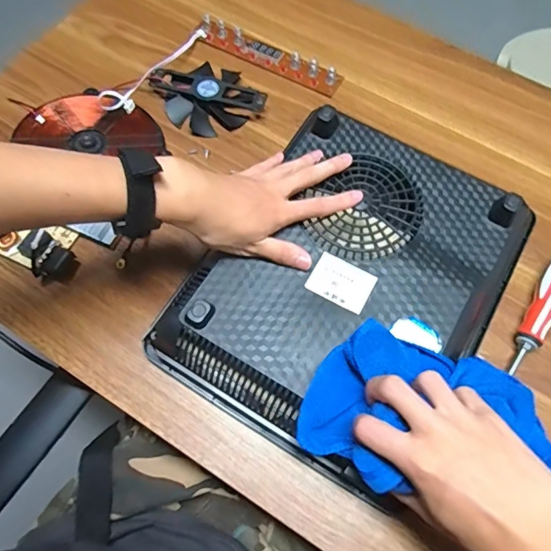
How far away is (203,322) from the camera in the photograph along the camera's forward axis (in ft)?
1.305

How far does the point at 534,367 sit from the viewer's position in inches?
17.34

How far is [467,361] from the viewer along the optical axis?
0.393m

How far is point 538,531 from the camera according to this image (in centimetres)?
25.2

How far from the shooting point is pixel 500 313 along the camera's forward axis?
468mm

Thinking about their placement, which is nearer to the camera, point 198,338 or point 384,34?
point 198,338

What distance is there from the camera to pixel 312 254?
430 millimetres

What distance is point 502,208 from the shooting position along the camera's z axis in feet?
1.477

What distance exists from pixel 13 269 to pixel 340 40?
1.609 feet

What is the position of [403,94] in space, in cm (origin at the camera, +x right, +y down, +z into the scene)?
(16.2, -22.9, 58.4)

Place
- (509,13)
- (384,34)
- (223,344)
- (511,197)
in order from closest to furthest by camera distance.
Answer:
(223,344)
(511,197)
(384,34)
(509,13)

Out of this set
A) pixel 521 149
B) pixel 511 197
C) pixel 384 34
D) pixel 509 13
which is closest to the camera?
pixel 511 197

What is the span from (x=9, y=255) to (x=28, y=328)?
3.28 inches

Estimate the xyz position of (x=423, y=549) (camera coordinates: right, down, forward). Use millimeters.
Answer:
(124, 229, 382)

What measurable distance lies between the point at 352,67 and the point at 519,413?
457mm

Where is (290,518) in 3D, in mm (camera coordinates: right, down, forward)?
(13, 206, 389)

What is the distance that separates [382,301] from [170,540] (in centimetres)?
32.7

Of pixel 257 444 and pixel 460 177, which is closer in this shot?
pixel 257 444

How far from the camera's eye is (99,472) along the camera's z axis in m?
0.509

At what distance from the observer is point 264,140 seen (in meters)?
0.560

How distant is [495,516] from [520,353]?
21.4 cm

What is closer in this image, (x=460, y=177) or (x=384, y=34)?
(x=460, y=177)

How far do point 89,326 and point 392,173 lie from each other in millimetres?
339
